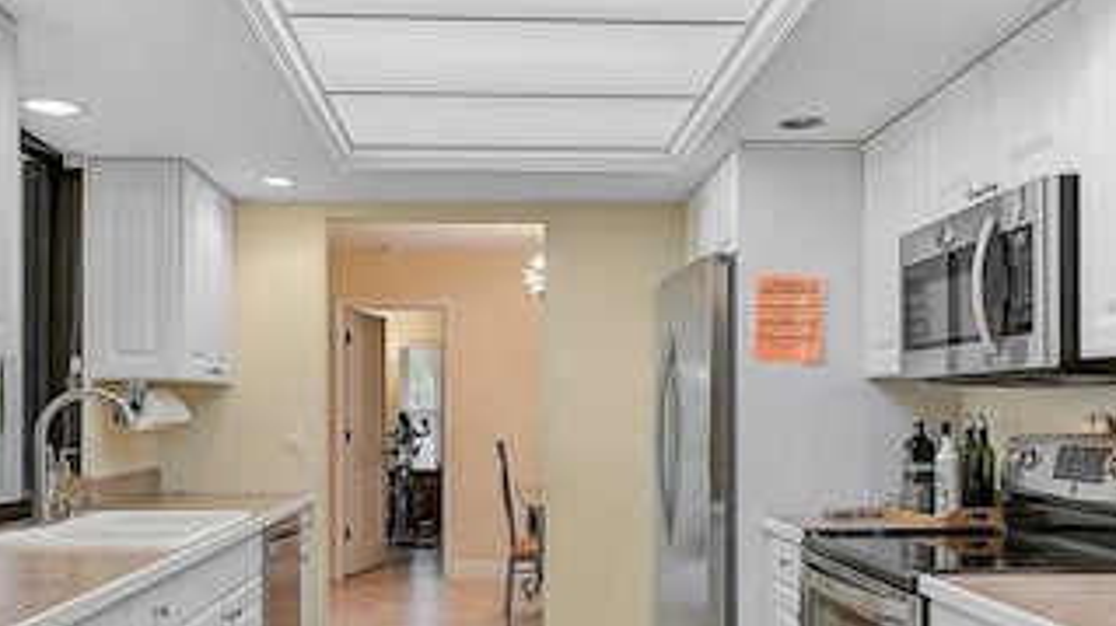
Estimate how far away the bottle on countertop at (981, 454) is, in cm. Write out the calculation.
Endpoints: (979, 412), (979, 508)
Actual size ≈ 28.8 cm
Size in pixels = 508 − 412 = 96 px
Focal length ≈ 1140 px
Distance from the camera = focal length × actual size / size in pixels = 1140 × 28.8 / 96 = 342.0 cm
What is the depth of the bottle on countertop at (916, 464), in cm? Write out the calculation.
Endpoints: (921, 417), (914, 510)
Actual size ≈ 30.2 cm
Size in pixels = √((921 − 914)² + (510 − 417)²) = 93 px
Distance from the camera = focal length × actual size / size in pixels = 1140 × 30.2 / 93 = 370.2 cm
